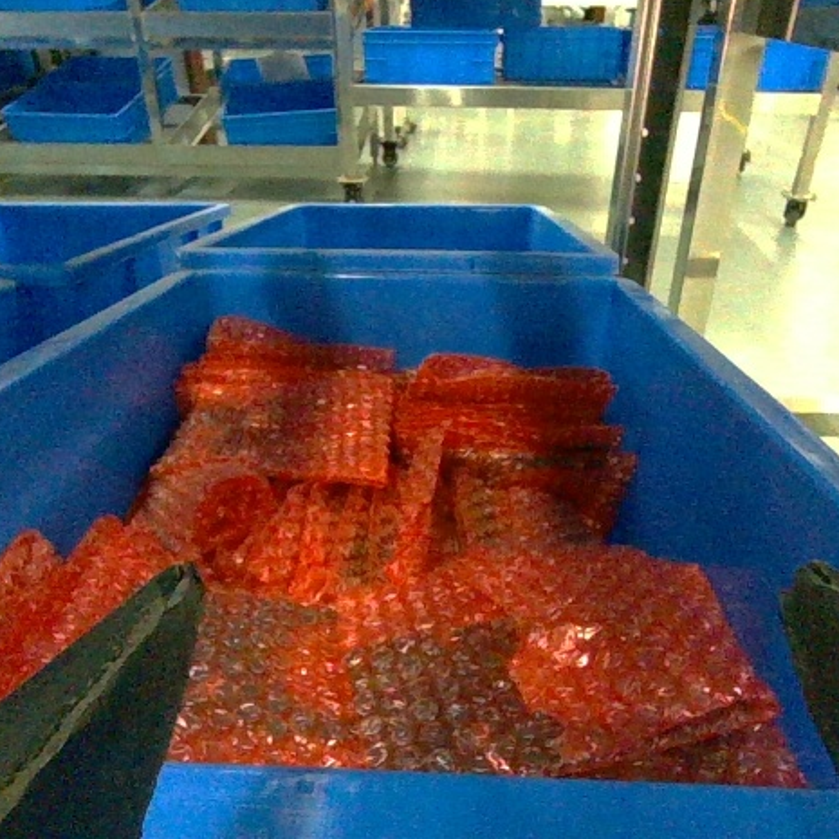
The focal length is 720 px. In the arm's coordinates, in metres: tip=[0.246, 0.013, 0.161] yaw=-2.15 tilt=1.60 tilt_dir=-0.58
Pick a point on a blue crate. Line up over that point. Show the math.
Blue crate: pixel (700, 424)
Going straight down, the gripper lands at: (471, 808)
Error right in the picture ≈ 0.124 m
Error up in the picture ≈ 0.231 m
Picture right, in the arm's axes = (cos(yaw), sin(yaw)) = (cos(-2.15), sin(-2.15)) = (-0.547, -0.837)
Picture up, in the arm's axes = (-sin(yaw), cos(yaw)) = (0.837, -0.547)
Move = error right × picture right + error up × picture up = 0.124 × (-0.547, -0.837) + 0.231 × (0.837, -0.547) = (0.126, -0.230) m
Target = tip + move = (0.246, 0.013) + (0.126, -0.230) = (0.372, -0.217) m
Length of the move = √(0.126² + (-0.230)²) = 0.262 m
Already lined up (within 0.02 m)? 0.262 ≥ 0.02, so no
